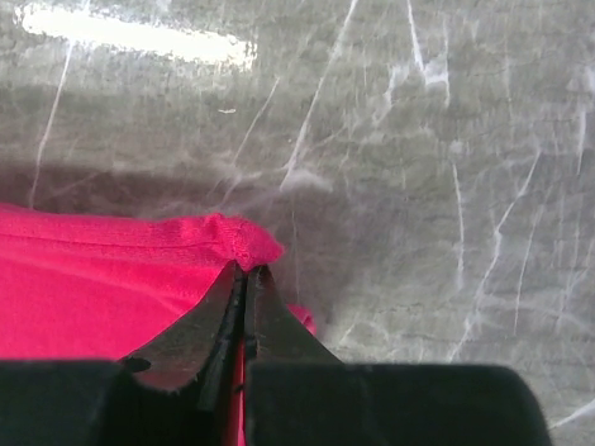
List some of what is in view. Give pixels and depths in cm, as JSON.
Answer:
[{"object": "t-shirt", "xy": [17, 276], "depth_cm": 25.7}]

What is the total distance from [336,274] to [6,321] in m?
0.183

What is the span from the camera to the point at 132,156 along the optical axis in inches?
9.29

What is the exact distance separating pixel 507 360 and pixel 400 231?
0.256 feet

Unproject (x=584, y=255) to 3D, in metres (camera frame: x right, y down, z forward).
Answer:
(0.120, 0.013, 0.215)

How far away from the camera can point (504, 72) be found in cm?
19.9

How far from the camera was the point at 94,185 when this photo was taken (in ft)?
0.800

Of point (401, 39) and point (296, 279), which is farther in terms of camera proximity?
point (296, 279)

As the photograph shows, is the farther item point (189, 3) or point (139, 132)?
point (139, 132)

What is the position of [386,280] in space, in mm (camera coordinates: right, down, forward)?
(41, 26, 233)

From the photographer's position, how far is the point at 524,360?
9.18 inches

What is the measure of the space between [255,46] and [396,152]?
7.6 centimetres

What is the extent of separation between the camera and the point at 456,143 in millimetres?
210

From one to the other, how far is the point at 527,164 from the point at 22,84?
0.235m

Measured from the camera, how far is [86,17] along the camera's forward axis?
0.220m

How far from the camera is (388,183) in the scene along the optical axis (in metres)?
0.220

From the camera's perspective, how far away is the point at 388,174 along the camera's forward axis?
0.219 metres
